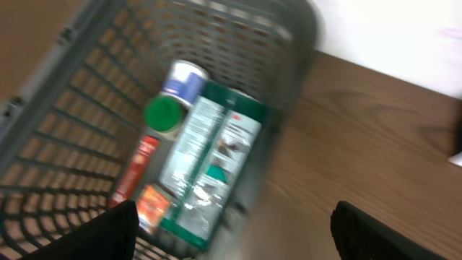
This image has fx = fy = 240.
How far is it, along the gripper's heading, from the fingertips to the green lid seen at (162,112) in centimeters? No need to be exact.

34

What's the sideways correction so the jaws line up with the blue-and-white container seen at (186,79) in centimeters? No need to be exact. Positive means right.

-9

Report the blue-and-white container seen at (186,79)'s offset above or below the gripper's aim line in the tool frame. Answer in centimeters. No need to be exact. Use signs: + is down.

4

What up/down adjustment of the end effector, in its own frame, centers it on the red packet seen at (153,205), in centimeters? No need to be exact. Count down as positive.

24

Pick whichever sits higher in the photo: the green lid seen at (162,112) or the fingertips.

the green lid seen at (162,112)

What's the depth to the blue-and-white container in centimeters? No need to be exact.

46

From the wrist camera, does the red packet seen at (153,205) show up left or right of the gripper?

left

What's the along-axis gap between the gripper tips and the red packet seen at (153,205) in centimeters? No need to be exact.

25

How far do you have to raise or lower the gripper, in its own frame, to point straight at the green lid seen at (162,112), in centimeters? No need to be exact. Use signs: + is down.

9

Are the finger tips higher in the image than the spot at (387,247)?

yes

